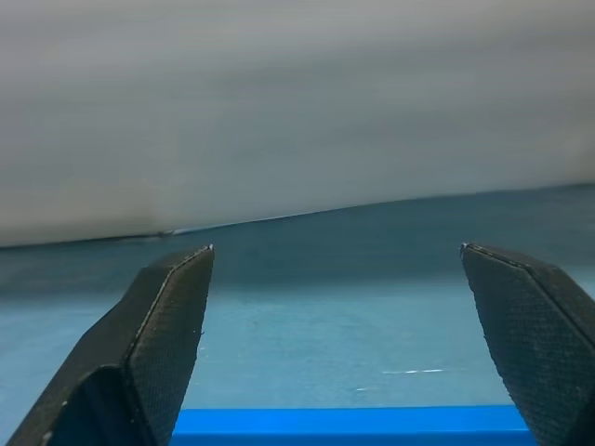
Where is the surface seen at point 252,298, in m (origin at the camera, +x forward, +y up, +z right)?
(0.376, -0.077, -0.046)

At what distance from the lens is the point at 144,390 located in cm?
6.4

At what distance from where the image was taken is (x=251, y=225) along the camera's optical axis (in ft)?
1.753

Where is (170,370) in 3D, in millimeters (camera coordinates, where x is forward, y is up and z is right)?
(74, -30, -26)

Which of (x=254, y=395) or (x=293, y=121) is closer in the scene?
(x=254, y=395)

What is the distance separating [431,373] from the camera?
0.265 m

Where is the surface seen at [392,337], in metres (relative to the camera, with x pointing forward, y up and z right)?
(0.302, -0.094, 0.079)

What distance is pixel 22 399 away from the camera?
29.3cm

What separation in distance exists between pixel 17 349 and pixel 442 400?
385 millimetres

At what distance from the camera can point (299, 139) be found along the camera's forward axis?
0.470 m

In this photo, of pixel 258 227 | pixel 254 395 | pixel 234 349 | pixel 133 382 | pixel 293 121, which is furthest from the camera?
pixel 258 227

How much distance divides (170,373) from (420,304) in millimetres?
298

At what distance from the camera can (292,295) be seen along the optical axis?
372 millimetres

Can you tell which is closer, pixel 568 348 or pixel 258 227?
pixel 568 348

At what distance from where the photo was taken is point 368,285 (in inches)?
14.58

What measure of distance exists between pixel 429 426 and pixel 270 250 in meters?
0.312

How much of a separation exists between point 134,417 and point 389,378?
239mm

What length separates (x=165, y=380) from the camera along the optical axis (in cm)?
7.2

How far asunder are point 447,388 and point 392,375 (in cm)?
3.8

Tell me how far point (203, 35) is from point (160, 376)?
42.1cm

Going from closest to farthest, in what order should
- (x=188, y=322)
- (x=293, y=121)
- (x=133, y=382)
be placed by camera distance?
(x=133, y=382) < (x=188, y=322) < (x=293, y=121)

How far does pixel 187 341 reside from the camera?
3.27 inches

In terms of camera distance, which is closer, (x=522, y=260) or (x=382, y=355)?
(x=522, y=260)
